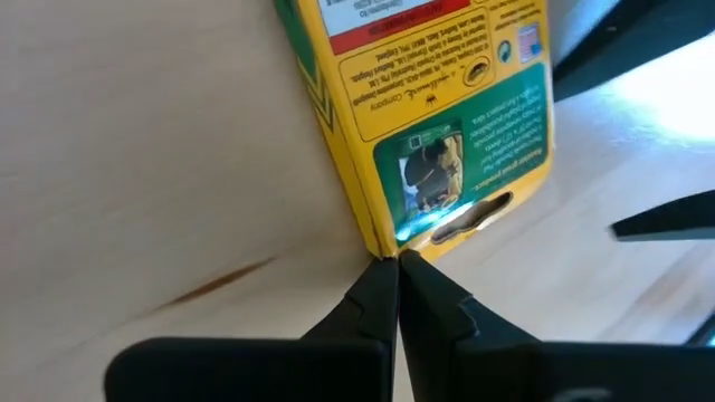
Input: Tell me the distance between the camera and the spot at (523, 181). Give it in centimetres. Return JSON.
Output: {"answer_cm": 11.9}
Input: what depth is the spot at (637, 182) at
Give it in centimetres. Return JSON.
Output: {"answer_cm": 17.2}
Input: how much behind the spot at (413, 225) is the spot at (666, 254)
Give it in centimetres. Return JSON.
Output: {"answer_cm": 11.1}
